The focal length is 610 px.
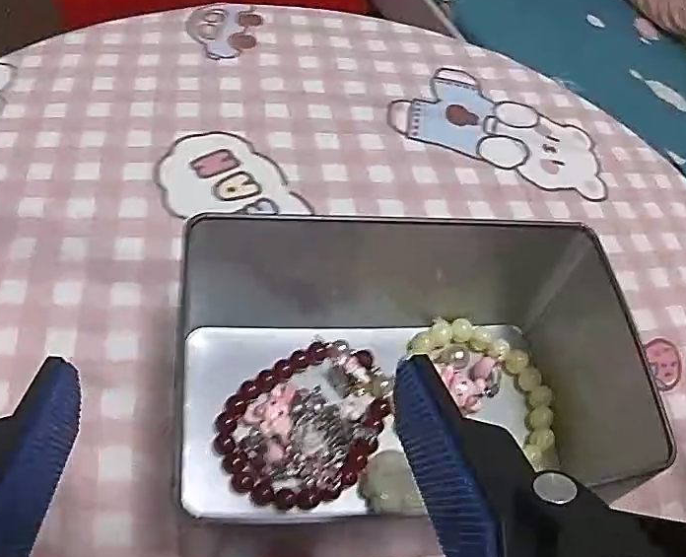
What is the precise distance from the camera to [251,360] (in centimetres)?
23.0

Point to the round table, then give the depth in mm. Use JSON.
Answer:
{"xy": [61, 183], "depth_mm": 266}

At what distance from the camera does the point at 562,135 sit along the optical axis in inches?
14.22

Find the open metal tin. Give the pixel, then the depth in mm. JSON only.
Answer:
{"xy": [386, 262], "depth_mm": 211}

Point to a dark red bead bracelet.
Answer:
[239,440]

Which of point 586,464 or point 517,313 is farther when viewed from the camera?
point 517,313

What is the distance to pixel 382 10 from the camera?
128.8 cm

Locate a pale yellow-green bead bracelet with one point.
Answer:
(529, 390)

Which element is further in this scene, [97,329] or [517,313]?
[517,313]

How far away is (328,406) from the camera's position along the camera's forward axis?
218 mm

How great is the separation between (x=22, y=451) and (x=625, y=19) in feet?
4.74

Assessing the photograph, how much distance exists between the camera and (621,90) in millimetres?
983

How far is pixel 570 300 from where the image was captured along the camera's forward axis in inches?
8.82

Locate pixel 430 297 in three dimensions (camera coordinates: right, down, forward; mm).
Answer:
(34, 7, 233)

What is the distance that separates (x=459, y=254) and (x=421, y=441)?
11.5cm

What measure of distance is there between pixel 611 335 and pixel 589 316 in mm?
16

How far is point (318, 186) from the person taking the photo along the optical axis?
29.5cm

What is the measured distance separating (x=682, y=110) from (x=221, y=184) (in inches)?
40.70

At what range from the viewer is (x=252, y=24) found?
373 mm

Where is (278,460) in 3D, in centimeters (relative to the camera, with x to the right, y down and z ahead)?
(-2.1, 6.3, 20.3)

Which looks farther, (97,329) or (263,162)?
(263,162)
